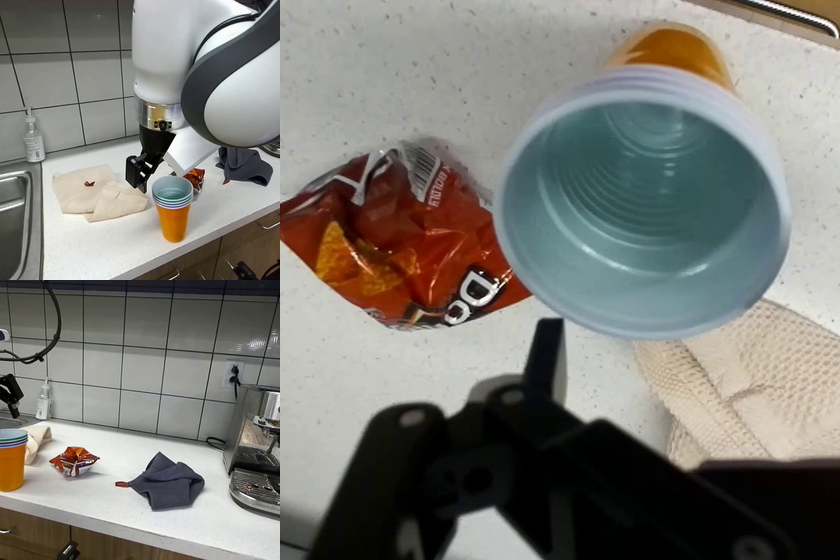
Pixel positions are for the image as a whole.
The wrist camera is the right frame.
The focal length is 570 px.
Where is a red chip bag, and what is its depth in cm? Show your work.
Position in the image: (397, 241)
Edge pixels: (344, 164), (425, 328)
Apparent span = √((425 − 344)² + (328 − 164)²) = 183 px
Physical span ≈ 9.6 cm
Depth = focal length × physical span ÷ apparent span = 570 × 9.6 ÷ 183 = 29.9 cm
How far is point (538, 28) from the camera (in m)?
0.29
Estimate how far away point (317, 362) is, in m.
0.46
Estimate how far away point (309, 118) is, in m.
0.34
